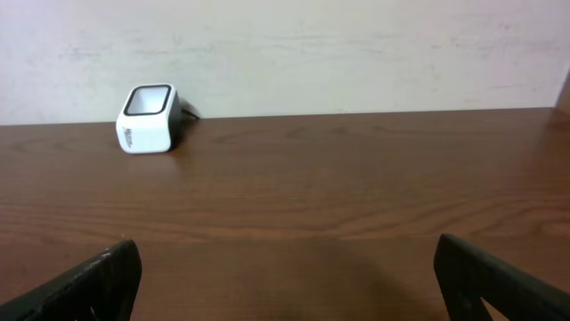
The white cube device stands 0.086 meters high.
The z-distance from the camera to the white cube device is 0.472 meters.
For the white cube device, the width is 0.102 meters.
